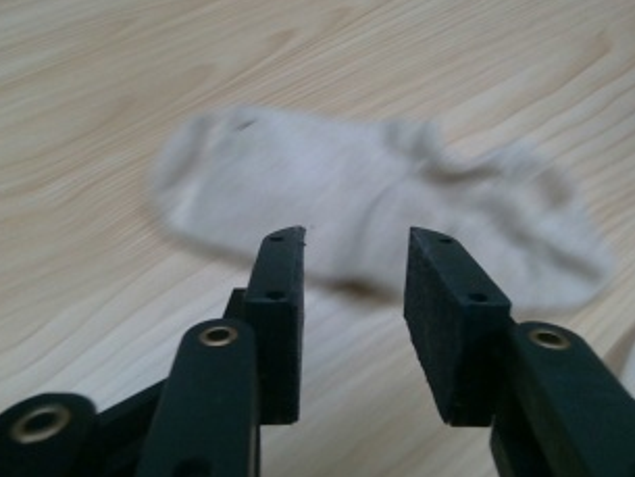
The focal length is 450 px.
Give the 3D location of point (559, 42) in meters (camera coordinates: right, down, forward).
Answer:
(0.125, -0.101, 0.234)

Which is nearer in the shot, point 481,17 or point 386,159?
point 386,159

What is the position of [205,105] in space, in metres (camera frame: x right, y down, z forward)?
(-0.054, -0.064, 0.216)

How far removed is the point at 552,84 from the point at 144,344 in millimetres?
215

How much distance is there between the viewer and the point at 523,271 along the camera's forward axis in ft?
0.55

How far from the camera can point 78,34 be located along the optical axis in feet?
0.81

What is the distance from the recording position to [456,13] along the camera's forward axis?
0.818 feet

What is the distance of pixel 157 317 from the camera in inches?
6.31

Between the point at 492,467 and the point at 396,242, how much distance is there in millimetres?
81

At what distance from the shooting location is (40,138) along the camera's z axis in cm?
20.7

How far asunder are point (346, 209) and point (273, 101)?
0.235 ft

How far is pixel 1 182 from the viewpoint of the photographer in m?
0.19

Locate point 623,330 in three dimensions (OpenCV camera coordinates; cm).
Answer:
(10.5, 3.1, 15.4)

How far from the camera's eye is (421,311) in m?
0.10

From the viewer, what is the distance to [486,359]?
0.252 feet

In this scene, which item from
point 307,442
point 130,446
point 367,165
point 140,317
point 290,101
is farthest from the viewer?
point 290,101

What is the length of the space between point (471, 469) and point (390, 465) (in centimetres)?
2.4

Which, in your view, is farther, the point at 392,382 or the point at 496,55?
the point at 496,55

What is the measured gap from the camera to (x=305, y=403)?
144 millimetres

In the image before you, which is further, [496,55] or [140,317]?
[496,55]

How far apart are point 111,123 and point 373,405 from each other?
17.1cm

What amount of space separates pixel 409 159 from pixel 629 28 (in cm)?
15.4

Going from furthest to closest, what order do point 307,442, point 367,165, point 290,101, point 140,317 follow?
1. point 290,101
2. point 367,165
3. point 140,317
4. point 307,442
